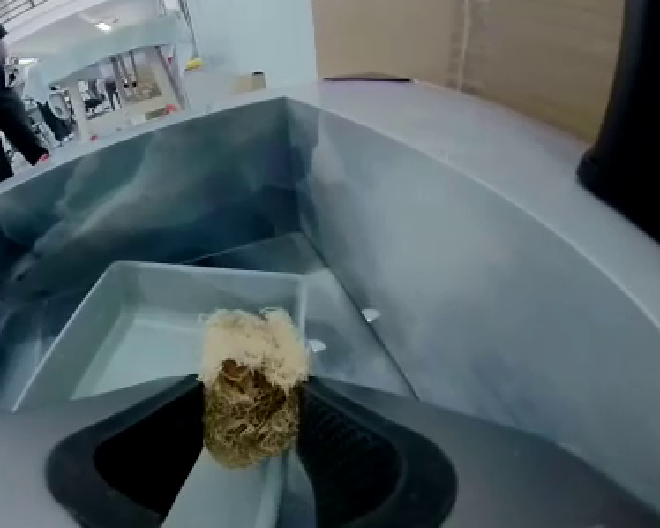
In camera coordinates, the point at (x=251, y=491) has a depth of 115 mm.
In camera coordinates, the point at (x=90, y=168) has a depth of 136 mm.
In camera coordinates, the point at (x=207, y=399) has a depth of 84 mm.
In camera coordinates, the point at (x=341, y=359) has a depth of 178 mm.
